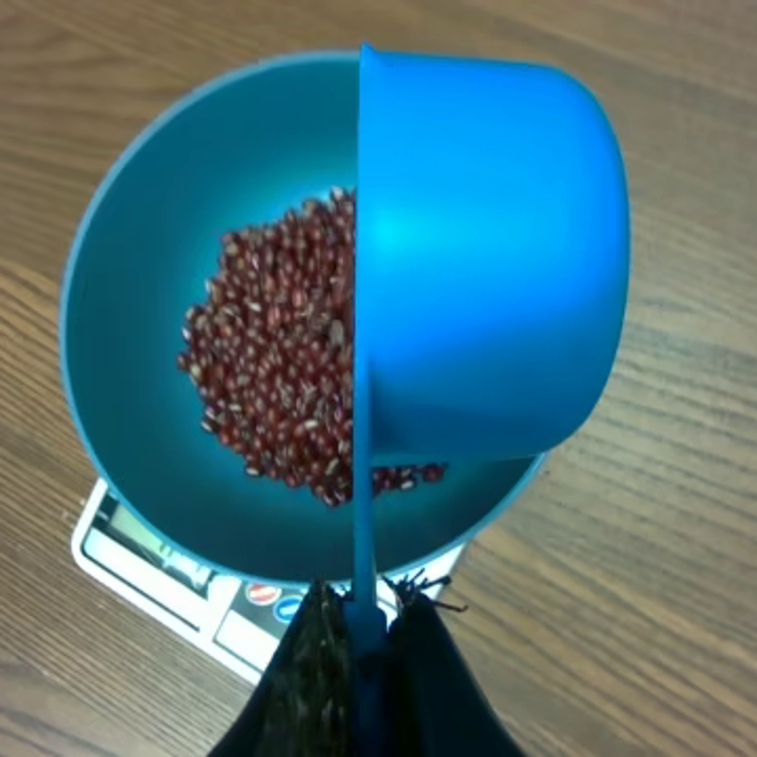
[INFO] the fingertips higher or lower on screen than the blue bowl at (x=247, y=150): lower
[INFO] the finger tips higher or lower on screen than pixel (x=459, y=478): lower
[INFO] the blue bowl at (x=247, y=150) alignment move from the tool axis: 0.054 m left, then 0.042 m up
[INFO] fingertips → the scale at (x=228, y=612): 0.218 m
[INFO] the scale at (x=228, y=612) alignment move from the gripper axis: 0.069 m left, then 0.142 m down
